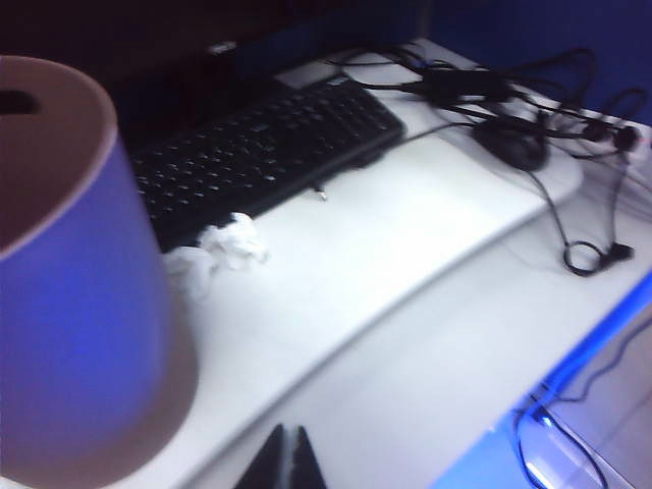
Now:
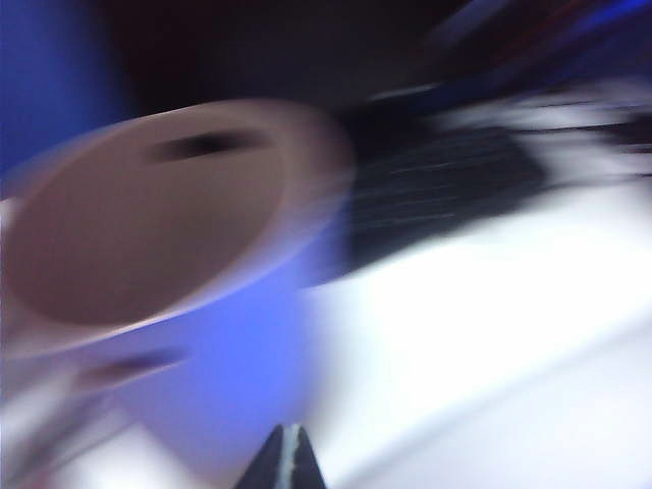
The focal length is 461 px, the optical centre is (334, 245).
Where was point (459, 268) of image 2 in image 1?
[292, 229]
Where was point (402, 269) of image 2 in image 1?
[236, 237]
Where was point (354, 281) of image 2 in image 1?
[185, 256]
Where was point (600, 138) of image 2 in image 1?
[408, 96]
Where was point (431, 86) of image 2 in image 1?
[241, 44]
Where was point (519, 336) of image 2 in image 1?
[349, 285]
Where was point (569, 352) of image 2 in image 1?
[393, 293]
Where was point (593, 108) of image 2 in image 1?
[401, 69]
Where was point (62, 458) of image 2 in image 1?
out of view
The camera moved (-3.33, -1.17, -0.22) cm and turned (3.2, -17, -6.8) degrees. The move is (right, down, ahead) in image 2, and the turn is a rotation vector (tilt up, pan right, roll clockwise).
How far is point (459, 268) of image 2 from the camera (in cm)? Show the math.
Match in image 1: (292, 229)
Lens distortion: small
Without the rotation = (292, 229) rotated by (-3.2, 17, 6.8) degrees = (431, 258)
Disparity in x = 431 − 459 = -28 px
Pixels from centre = 431 − 334 = 97 px
Depth = (focal length × move right − pixels from centre × move ahead) / disparity = (461 × (-3.33) − 97 × (-0.22)) / (-28) = (-1535.13 − (-21.34)) / (-28) = -1513.79 / (-28) = 54.1 cm
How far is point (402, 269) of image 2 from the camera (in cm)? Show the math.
Match in image 1: (236, 237)
Lens distortion: small
Without the rotation = (236, 237) rotated by (-3.2, 17, 6.8) degrees = (374, 260)
Disparity in x = 374 − 402 = -28 px
Pixels from centre = 374 − 334 = 40 px
Depth = (focal length × move right − pixels from centre × move ahead) / disparity = (461 × (-3.33) − 40 × (-0.22)) / (-28) = (-1535.13 − (-8.8)) / (-28) = -1526.33 / (-28) = 54.5 cm
